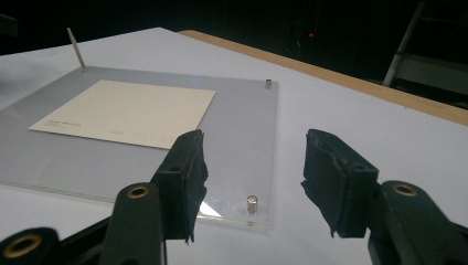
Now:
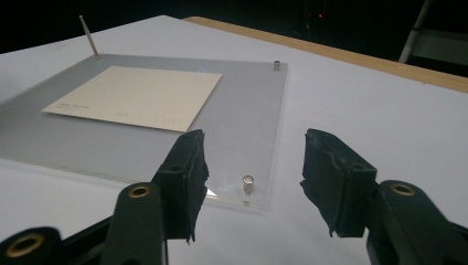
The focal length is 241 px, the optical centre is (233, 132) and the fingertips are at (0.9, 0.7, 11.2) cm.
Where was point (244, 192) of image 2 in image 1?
[248, 212]
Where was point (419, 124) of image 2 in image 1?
[401, 147]
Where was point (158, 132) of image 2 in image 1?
[155, 151]
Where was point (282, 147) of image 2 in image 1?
[279, 164]
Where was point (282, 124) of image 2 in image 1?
[276, 141]
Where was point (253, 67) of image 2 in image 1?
[246, 85]
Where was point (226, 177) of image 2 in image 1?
[230, 197]
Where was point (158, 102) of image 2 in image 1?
[153, 119]
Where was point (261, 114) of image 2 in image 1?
[255, 131]
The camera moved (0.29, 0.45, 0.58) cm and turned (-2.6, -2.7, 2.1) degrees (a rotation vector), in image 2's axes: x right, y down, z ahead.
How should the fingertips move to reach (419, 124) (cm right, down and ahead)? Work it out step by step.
Match in image 1: (401, 147)
Lens distortion: small
Corrected for the turn = (401, 147) rotated by (2.6, 2.7, -2.1) degrees = (418, 130)
Parallax in y = 130 - 124 = 6 px, too small to triangulate
Depth by eye ≈ 24.2 cm
Right of the camera ≈ 19.0 cm
Down from the camera ≈ -0.8 cm
From the fingertips = (right, down, depth) - fingertips = (19.0, -0.8, 24.2) - (0.9, 0.7, 11.2) = (18.1, -1.5, 13.0) cm
Between the fingers? no
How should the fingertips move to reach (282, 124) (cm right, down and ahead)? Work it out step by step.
Match in image 1: (276, 141)
Lens distortion: small
Corrected for the turn = (276, 141) rotated by (2.6, 2.7, -2.1) degrees = (288, 128)
Parallax in x = 288 - 282 = 6 px, too small to triangulate
Depth by eye ≈ 24.9 cm
Right of the camera = (x - centre x) × depth / focal length = (282 - 233) × 24.9 / 241 = 5.1 cm
Down from the camera = (y - centre y) × depth / focal length = (124 - 132) × 24.9 / 241 = -0.8 cm
From the fingertips = (right, down, depth) - fingertips = (5.1, -0.8, 24.9) - (0.9, 0.7, 11.2) = (4.2, -1.5, 13.7) cm
Between the fingers? no
